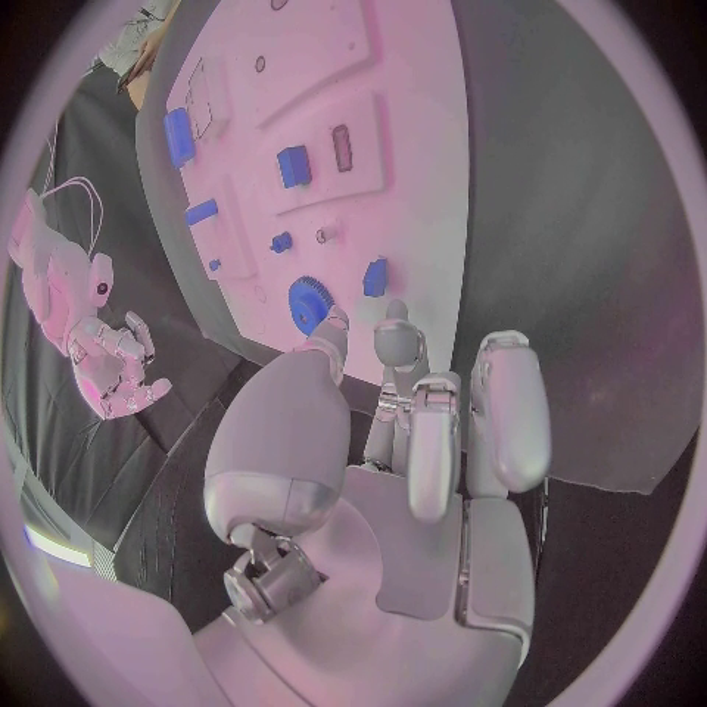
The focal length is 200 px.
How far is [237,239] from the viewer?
0.201 meters

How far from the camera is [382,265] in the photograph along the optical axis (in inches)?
5.40

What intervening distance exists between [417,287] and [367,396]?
0.490 ft

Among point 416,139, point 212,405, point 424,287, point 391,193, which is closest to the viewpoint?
point 416,139

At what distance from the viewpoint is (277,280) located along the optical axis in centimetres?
22.5

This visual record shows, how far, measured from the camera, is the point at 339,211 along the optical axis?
0.138 metres

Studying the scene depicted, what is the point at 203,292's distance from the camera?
15.98 inches

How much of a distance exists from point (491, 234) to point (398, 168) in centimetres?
6.6

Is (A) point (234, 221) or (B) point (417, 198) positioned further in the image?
(A) point (234, 221)

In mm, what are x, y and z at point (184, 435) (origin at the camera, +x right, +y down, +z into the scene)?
(-1005, 378, 887)

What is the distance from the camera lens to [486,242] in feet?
0.339

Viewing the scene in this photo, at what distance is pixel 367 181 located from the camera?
0.361ft

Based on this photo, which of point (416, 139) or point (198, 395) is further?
point (198, 395)

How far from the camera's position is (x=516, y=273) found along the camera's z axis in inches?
3.99

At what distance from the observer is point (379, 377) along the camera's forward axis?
0.221 metres

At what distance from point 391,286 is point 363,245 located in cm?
3.4

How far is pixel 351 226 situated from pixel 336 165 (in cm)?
3.8

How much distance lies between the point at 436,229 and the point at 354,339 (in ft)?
0.403

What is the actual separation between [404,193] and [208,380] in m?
1.498

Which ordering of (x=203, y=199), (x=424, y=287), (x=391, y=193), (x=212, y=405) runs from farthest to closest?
(x=212, y=405)
(x=203, y=199)
(x=424, y=287)
(x=391, y=193)

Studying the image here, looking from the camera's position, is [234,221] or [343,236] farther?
[234,221]

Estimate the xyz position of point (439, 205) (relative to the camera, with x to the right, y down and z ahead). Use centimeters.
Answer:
(5.1, -7.2, 10.2)

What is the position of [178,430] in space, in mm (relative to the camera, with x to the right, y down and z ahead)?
(-1064, 366, 893)
